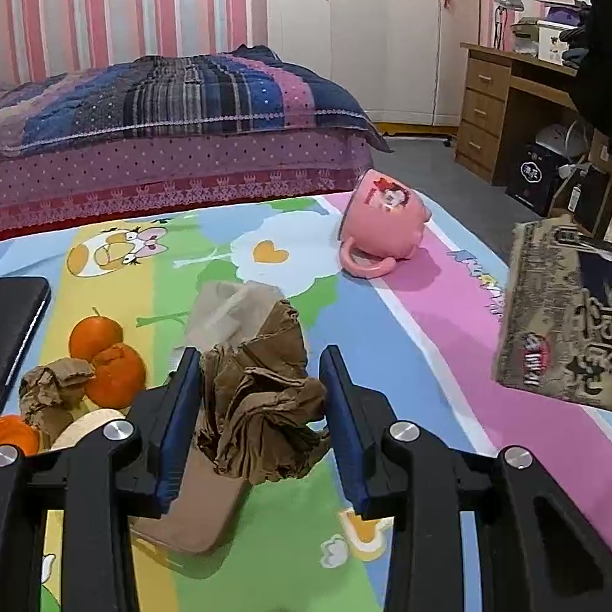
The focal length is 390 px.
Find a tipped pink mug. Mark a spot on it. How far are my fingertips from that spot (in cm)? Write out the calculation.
Where the fingertips would meet: at (258, 364), depth: about 13.1 cm
Tipped pink mug: at (383, 227), depth: about 33.4 cm
Ahead = object depth - fingertip depth = 33.4 - 13.1 = 20.3 cm
Right of the fingertips: about 11.0 cm
Down from the fingertips: about -6.6 cm
Straight-line distance = sqrt(ahead^2 + right^2 + down^2) = sqrt(20.3^2 + 11.0^2 + (-6.6)^2) = 24.0 cm
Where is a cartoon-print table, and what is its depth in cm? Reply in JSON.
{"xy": [418, 316], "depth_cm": 29.8}
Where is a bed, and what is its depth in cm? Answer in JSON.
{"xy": [108, 145], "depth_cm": 97.1}
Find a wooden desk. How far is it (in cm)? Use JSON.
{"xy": [506, 107], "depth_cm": 157.1}
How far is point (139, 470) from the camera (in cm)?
6.7
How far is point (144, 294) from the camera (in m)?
0.33
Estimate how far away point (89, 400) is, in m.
0.24
